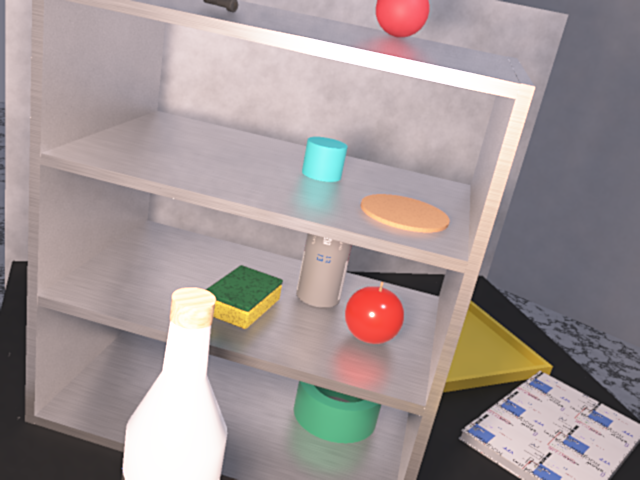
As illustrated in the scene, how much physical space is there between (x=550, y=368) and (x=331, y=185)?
560 millimetres

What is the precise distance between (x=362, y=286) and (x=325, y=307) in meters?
0.095

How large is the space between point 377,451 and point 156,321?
0.312 meters

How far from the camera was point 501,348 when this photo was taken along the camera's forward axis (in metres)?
1.107

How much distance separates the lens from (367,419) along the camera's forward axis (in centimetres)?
80.0

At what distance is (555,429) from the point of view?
903mm

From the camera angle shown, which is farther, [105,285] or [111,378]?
[111,378]

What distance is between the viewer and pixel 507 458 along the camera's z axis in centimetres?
82.7

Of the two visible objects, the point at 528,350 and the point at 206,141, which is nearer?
the point at 206,141

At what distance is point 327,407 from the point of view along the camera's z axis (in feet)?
2.572

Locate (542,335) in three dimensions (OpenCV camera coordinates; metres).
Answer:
(0.396, 0.170, 1.185)

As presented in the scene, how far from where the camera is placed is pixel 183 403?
0.477 meters

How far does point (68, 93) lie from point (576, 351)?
242.7 cm

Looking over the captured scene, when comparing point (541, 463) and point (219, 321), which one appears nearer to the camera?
point (219, 321)

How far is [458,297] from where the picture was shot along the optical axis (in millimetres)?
588

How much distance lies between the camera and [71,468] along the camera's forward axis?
2.300 feet

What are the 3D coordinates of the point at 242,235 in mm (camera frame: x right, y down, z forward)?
(-138, -8, 1188)

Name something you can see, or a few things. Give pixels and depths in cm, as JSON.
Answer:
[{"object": "sponge", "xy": [244, 295], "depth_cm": 71.4}, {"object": "coaster", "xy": [405, 213], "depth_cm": 65.1}]
